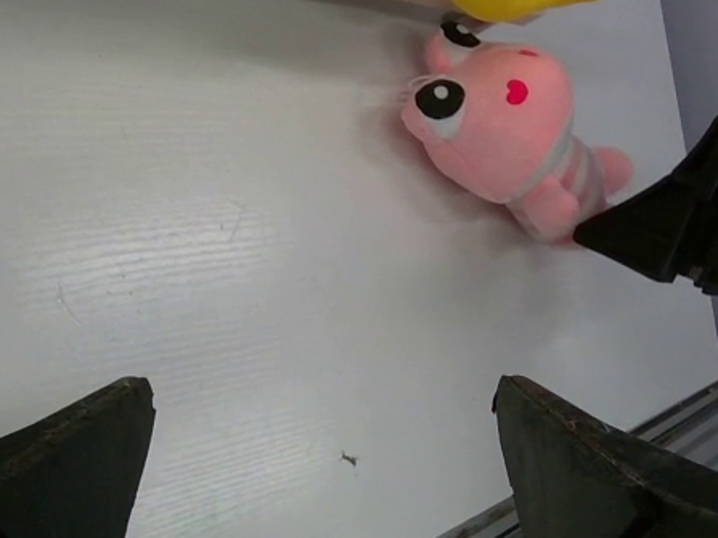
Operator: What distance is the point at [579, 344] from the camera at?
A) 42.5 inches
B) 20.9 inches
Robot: B)
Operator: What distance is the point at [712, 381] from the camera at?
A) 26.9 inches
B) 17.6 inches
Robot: A)
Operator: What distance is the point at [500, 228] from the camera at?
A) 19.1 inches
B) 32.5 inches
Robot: A)
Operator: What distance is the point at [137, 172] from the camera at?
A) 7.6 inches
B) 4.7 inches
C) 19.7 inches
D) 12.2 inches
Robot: D)
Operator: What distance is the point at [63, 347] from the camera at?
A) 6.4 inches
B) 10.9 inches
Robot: B)
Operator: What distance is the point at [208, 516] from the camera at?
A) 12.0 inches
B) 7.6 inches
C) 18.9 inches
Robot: A)
